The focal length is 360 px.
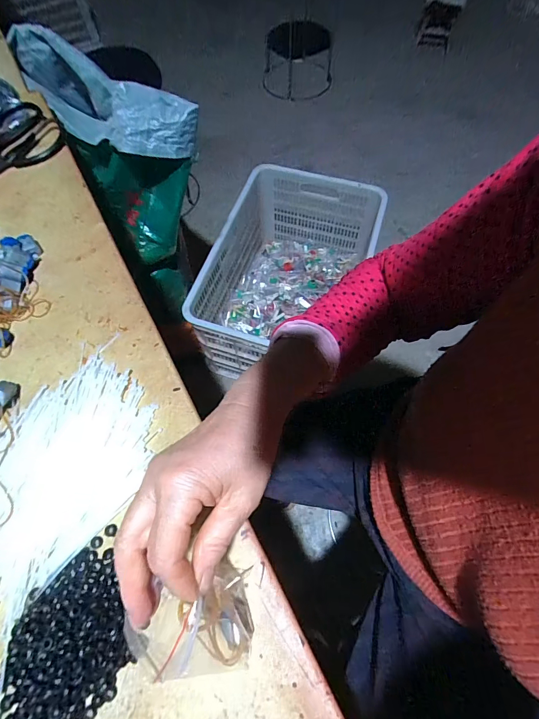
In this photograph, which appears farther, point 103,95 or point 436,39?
point 436,39

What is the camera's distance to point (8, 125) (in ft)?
1.715

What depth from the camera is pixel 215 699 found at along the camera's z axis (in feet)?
0.893

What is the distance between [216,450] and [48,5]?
2870mm

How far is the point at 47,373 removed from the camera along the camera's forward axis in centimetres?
38.5

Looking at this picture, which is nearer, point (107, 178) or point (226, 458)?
point (226, 458)

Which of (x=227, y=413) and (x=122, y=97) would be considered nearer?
(x=227, y=413)

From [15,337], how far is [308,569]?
860mm

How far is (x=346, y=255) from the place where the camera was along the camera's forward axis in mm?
1279

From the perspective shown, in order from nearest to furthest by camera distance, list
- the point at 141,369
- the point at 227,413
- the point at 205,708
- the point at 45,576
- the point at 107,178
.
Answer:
the point at 227,413
the point at 205,708
the point at 45,576
the point at 141,369
the point at 107,178

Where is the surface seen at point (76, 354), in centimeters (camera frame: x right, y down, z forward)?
(-21.1, -0.5, 39.5)

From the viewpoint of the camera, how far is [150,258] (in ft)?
2.530

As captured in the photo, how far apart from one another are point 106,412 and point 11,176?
38.9cm

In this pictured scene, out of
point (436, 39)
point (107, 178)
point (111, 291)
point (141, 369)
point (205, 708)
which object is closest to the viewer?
point (205, 708)

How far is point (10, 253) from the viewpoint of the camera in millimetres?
420

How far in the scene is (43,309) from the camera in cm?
42.0

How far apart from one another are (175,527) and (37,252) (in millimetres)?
405

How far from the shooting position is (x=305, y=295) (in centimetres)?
107.2

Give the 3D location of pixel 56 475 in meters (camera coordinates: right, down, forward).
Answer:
(-0.199, 0.109, 0.338)

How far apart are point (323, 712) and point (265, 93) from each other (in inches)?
84.06

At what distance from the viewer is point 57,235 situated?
46.0cm

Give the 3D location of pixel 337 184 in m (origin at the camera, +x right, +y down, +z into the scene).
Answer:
(0.203, -0.523, 1.080)

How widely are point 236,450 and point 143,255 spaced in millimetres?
652
